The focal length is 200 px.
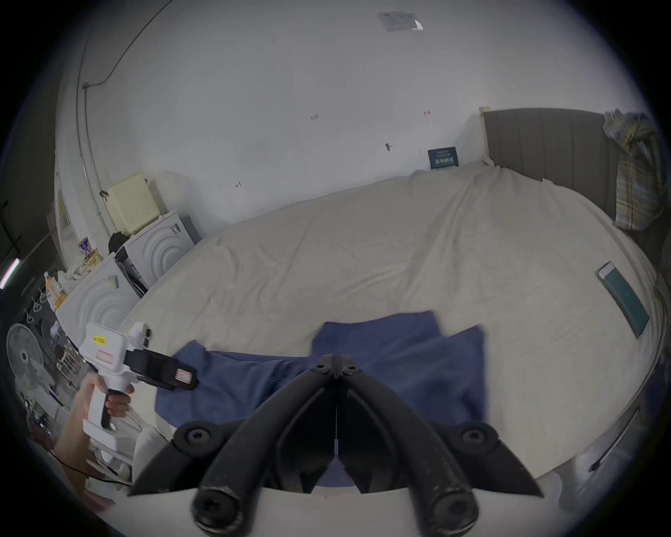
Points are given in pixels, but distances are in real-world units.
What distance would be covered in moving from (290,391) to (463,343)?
20.4cm

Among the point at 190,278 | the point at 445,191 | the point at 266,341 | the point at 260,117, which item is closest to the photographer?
the point at 266,341

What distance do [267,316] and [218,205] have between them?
1.337m

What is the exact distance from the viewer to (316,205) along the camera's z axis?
35.47 inches

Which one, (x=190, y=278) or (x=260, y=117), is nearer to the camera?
(x=190, y=278)

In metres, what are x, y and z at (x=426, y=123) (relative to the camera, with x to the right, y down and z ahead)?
(0.496, -0.795, 0.821)

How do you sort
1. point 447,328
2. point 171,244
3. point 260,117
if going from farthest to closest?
point 171,244 > point 260,117 > point 447,328

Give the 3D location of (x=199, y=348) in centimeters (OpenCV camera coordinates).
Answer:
(-24.7, 14.4, 28.7)

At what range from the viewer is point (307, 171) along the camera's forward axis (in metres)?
1.084

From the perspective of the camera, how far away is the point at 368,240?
46.4 cm

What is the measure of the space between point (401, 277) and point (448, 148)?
3.381 ft

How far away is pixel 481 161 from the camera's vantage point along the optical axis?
81.0 cm

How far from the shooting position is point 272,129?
3.119 ft

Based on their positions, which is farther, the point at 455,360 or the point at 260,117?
the point at 260,117

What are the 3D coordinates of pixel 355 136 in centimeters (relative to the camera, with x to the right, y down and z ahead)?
(10.9, -72.7, 93.5)

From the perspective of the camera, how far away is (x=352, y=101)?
32.21 inches

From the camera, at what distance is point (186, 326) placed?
0.409 meters

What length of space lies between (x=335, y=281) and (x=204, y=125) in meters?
1.456

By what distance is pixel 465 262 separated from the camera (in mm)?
296

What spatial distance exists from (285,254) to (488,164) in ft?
3.659

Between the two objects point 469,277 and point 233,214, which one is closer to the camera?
point 469,277

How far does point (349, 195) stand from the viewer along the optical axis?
88.5 cm

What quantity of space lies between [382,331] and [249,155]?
4.235 feet
